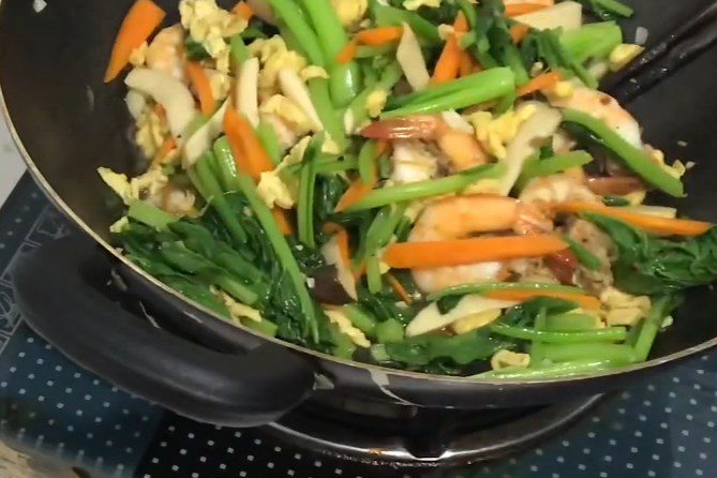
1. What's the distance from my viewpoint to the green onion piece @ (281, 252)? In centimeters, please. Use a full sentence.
Relative to the camera, the green onion piece @ (281, 252) sits at a depth of 52.9 centimeters.
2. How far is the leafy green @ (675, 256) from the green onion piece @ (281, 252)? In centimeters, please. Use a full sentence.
A string stretched from the leafy green @ (675, 256) to the green onion piece @ (281, 252) would measure 14.0 centimeters.
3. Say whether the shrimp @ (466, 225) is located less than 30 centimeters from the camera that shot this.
No
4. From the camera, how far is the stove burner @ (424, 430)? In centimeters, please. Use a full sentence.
The stove burner @ (424, 430) appears at a camera distance of 53.3 centimeters.
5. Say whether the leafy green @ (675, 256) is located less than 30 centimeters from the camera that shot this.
No
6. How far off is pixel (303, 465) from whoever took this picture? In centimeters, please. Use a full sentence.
Along the camera's viewing axis, pixel (303, 465) is 52.6 centimeters out.
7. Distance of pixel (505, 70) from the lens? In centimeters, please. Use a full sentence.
From where the picture was taken, pixel (505, 70) is about 56.3 centimeters away.
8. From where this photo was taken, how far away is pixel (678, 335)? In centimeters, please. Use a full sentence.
From where the picture was taken, pixel (678, 335) is about 52.6 centimeters away.
